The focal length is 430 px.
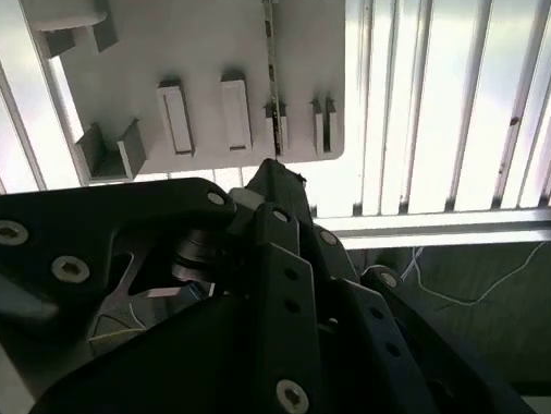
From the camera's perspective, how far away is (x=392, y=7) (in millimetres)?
304

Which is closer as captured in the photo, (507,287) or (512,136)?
(512,136)

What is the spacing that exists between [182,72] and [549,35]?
0.860 ft

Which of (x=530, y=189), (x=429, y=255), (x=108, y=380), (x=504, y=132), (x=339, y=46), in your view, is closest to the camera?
(x=108, y=380)

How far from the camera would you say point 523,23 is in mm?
310

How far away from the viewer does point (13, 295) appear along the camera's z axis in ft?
0.210

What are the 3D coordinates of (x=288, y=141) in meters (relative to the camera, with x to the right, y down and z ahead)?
(0.009, -0.050, 0.327)

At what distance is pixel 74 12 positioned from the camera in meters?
0.167

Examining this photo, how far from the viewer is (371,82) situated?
1.084ft

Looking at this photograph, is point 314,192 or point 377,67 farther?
point 314,192

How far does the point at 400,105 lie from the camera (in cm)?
34.0

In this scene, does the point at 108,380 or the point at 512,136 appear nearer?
the point at 108,380

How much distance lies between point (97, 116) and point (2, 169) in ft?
0.364

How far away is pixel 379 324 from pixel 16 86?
0.345 metres

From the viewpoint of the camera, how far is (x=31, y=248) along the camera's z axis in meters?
0.069

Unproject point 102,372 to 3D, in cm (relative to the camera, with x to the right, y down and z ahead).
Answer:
(-2.5, 2.4, 6.1)

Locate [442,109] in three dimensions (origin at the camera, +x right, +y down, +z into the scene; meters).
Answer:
(0.129, -0.076, 0.342)

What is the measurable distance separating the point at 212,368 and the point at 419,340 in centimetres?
5.8

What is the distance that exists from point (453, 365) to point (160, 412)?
70 millimetres

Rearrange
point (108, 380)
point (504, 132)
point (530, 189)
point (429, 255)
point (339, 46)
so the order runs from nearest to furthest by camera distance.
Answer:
point (108, 380), point (339, 46), point (504, 132), point (530, 189), point (429, 255)

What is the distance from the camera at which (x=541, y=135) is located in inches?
13.89

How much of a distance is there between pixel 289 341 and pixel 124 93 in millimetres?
295

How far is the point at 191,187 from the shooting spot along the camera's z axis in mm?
109
